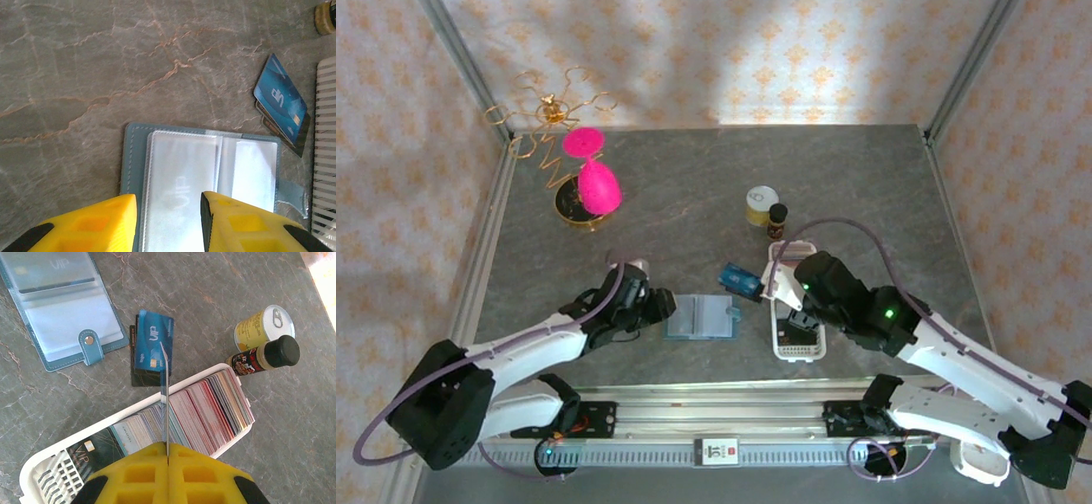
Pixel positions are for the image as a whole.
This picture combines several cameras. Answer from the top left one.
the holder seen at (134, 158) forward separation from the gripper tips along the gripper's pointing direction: 3.0cm
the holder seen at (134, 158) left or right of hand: left
